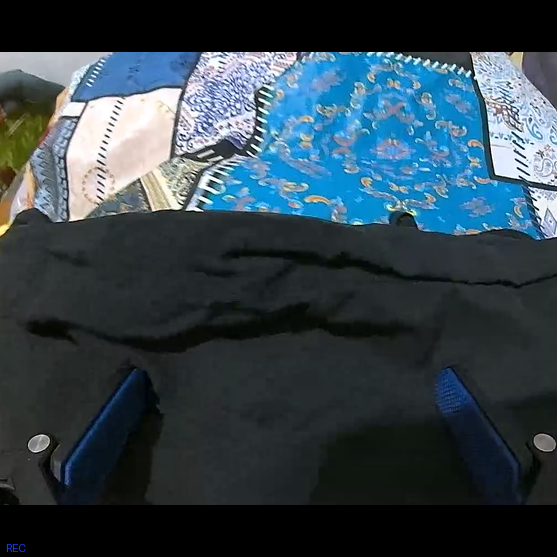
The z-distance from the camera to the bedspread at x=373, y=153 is 10.6 in.
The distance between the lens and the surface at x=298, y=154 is 10.9 in.
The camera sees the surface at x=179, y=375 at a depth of 4.5 in.
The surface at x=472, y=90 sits 10.4 in from the camera.
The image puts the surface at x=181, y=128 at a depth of 15.7 in.
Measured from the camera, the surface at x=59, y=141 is 15.7 in away.
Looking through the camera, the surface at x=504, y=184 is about 9.2 in away.
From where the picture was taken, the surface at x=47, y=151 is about 15.8 in away.
